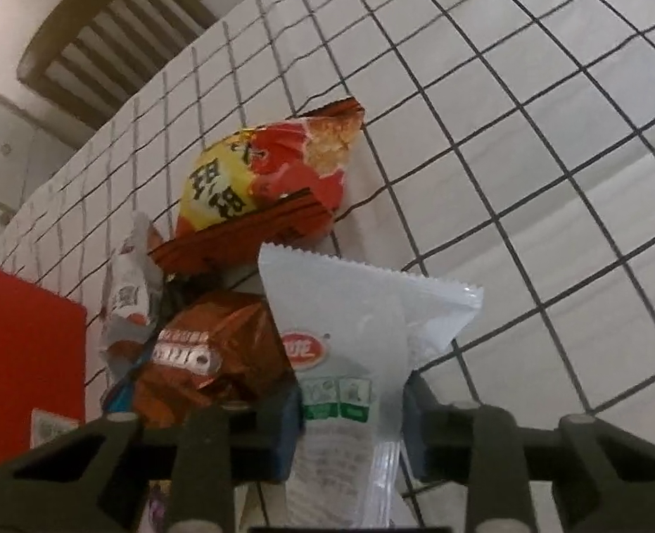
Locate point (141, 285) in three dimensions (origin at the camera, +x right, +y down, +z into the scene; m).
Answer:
(-0.098, 0.010, 0.264)

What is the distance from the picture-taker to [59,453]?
0.08m

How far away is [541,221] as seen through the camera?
202 millimetres

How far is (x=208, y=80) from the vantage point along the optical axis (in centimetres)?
39.6

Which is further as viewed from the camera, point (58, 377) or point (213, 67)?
point (213, 67)

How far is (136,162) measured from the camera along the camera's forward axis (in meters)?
0.41

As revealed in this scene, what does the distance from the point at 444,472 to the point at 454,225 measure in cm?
14.7

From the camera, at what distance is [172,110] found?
41.2cm

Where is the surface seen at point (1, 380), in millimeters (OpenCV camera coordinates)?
(-209, 73, 283)

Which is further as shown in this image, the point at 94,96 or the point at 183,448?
the point at 94,96

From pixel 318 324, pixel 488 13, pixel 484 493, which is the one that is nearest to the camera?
pixel 484 493

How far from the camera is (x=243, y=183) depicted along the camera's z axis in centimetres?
21.7

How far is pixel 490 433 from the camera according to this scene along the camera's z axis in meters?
0.09

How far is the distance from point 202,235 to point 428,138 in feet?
0.39

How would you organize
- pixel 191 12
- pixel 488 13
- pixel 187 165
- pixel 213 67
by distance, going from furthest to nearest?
pixel 191 12 → pixel 213 67 → pixel 187 165 → pixel 488 13

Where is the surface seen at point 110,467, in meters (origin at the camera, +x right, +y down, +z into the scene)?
(-0.034, 0.031, 0.073)

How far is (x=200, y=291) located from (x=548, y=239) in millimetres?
176

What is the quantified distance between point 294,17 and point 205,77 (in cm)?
9.0

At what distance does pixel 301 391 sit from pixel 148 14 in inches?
39.15

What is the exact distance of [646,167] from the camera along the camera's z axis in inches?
7.17

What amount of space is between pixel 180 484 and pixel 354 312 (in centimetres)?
6.6

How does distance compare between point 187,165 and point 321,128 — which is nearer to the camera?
point 321,128

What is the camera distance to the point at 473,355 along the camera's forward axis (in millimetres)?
198
